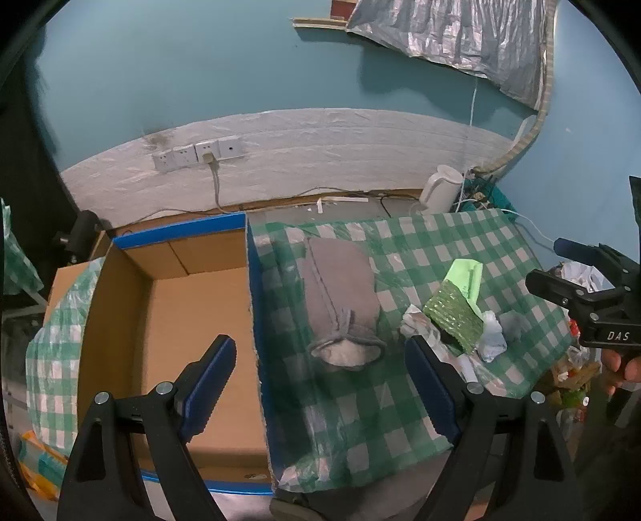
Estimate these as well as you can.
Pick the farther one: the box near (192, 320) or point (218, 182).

Point (218, 182) is further.

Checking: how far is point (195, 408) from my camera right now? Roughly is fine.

I'd estimate 7 cm.

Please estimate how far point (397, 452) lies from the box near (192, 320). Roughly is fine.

roughly 33 cm

